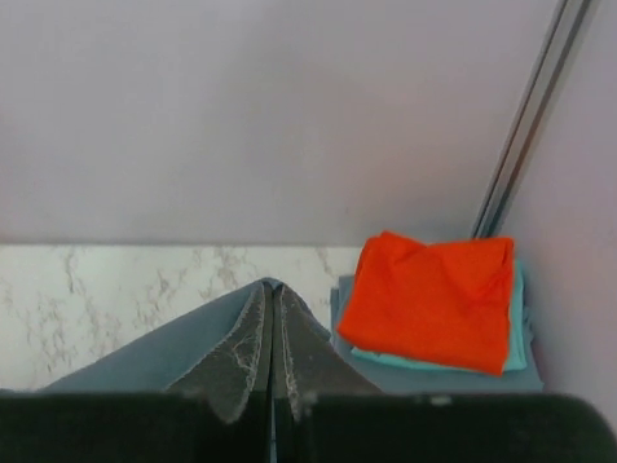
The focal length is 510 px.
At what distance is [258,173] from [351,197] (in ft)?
0.484

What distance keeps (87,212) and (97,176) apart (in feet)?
0.282

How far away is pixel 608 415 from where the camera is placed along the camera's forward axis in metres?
0.510

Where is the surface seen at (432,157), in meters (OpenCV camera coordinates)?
(0.175, -0.106, 0.727)

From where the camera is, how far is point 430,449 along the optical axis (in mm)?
32

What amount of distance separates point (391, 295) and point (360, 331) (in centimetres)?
6.8

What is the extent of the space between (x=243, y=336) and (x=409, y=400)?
7.3cm

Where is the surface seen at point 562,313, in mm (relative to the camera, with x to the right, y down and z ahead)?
(294, 95, 602)

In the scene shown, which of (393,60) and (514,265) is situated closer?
(393,60)

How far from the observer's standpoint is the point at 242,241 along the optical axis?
85.3 centimetres

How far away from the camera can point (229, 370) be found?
8.6cm

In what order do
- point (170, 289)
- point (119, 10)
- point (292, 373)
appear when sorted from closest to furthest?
point (292, 373), point (119, 10), point (170, 289)

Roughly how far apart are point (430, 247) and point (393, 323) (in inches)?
5.36

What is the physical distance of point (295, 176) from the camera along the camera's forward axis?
0.751 meters

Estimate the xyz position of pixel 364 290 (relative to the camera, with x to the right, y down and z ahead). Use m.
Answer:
(0.072, 0.077, 0.667)

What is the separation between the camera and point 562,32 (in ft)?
1.908

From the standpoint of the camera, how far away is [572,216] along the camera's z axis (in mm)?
585

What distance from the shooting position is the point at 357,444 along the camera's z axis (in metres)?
0.032

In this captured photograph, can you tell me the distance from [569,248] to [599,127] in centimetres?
13.9

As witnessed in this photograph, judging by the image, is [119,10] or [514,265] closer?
[119,10]

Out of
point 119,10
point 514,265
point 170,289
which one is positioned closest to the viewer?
point 119,10

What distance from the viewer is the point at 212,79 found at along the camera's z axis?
0.632 m

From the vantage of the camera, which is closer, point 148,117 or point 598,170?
point 598,170
